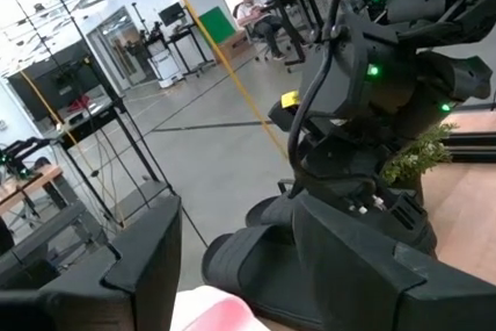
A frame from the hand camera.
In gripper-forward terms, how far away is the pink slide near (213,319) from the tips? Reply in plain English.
The pink slide near (213,319) lies ahead of the gripper tips, along the gripper axis, by 196 millimeters.
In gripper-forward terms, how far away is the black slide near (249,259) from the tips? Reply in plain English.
The black slide near (249,259) lies ahead of the gripper tips, along the gripper axis, by 254 millimeters.
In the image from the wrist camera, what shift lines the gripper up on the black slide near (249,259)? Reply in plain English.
Depth aside, aligning with the black slide near (249,259) needs a move of 45 millimeters right and 212 millimeters down.
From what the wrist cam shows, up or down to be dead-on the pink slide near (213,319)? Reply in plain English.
From the wrist cam's viewpoint, getting the tool on the pink slide near (213,319) means going down.
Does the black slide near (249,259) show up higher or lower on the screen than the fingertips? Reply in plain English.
The black slide near (249,259) is lower in the image.
